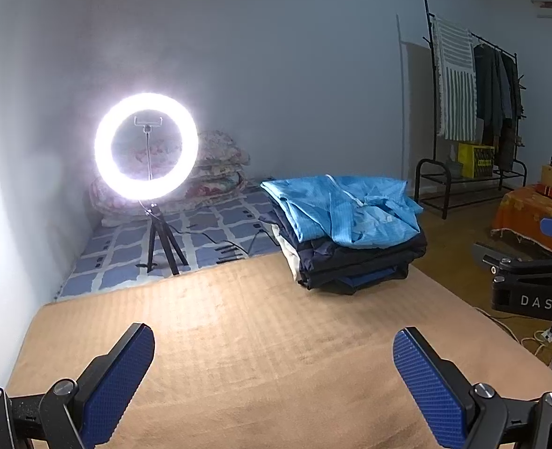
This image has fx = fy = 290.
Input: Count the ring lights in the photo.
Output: One ring light.
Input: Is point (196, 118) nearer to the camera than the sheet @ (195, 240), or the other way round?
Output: the sheet @ (195, 240)
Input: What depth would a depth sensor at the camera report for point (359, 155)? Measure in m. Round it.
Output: 2.0m
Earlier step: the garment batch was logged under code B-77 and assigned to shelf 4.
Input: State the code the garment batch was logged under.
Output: The garment batch was logged under code B-77.
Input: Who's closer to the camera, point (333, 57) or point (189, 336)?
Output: point (189, 336)
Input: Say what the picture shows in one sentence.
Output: The picture shows a pile of folded clothes on a tan-covered surface in a room with a glowing ring light and a clothes rack.
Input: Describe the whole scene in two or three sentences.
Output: A stack of folded clothes with a bright blue item on top sits on a surface with a tan covering, with gripper jaws at the bottom edge. Behind it, a lit ring light on a tripod stands by a blue patterned covering with floral bedding against a pale wall. On the right, clothes hang from a black metal rack, and part of a black device is visible at the edge.
